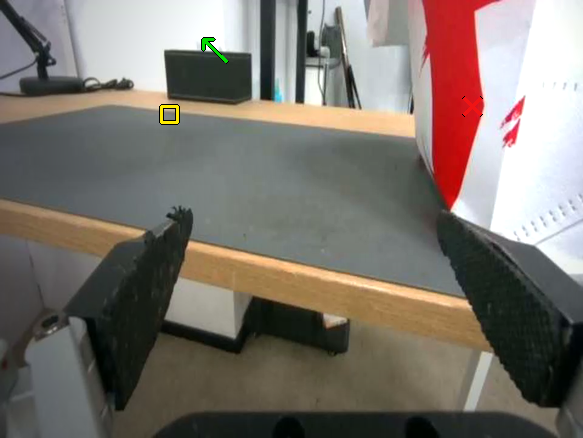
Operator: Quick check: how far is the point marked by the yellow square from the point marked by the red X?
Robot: 60.4 cm
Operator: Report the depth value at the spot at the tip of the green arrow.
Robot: 87.9 cm
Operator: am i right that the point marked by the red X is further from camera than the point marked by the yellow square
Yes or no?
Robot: No
